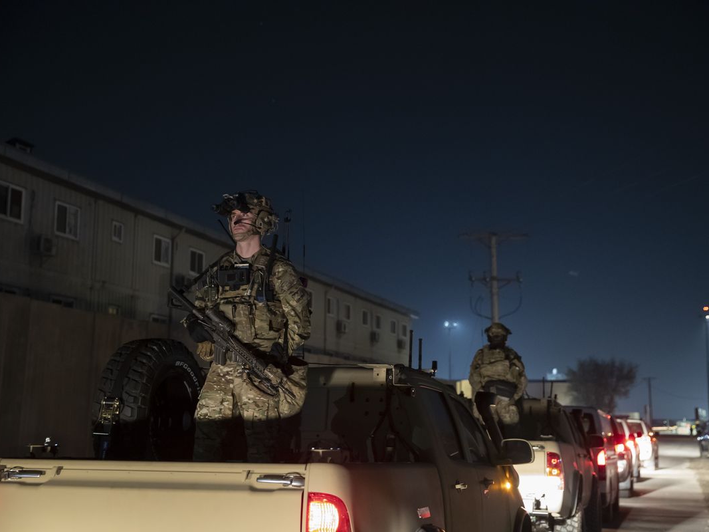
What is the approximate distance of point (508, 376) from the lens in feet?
41.3

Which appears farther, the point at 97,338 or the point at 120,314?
the point at 120,314

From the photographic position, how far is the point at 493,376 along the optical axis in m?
12.6

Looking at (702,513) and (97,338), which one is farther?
(97,338)

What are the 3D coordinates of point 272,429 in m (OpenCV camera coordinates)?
(-0.51, 1.01, 5.63)

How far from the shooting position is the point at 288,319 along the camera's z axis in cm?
599

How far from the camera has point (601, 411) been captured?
18.1m

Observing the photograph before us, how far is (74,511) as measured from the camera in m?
3.82

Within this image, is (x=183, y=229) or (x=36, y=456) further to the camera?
(x=183, y=229)

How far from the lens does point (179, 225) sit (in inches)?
1140

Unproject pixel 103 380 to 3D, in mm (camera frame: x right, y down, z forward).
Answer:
(-1760, 806, 6466)

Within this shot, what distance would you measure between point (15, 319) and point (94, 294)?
8396 millimetres

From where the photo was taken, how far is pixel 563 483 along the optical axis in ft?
33.0

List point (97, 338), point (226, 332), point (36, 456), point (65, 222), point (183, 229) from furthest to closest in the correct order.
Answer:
point (183, 229) > point (65, 222) > point (97, 338) > point (226, 332) > point (36, 456)

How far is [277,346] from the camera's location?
5.91m

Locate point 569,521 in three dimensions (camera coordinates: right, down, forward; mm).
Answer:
(2505, 2975, 10657)

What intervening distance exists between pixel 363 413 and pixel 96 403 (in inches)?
73.4

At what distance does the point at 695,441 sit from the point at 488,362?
5268cm

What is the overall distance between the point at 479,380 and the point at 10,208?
14.2 meters

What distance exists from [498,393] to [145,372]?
6.91 meters

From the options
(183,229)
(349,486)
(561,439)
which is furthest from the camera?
(183,229)

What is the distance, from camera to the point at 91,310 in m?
25.2

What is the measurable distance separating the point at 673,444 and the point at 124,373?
53.1m
